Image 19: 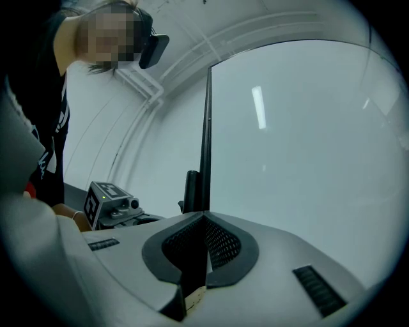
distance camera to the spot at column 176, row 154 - 92.6 cm
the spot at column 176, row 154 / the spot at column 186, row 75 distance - 157.5 cm
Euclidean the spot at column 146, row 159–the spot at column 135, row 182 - 36.0 cm
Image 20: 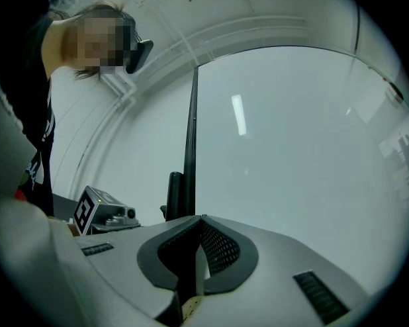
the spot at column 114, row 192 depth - 82.2 cm
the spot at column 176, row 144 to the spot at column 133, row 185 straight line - 51.2 cm
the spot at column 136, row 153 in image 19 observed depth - 115.3 cm
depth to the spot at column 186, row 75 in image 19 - 140.7 cm
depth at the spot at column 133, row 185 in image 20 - 72.6 cm
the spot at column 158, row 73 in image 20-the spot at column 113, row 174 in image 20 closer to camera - The spot at column 113, row 174 in image 20
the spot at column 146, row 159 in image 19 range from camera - 125.5 cm
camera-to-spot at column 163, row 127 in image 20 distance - 88.1 cm
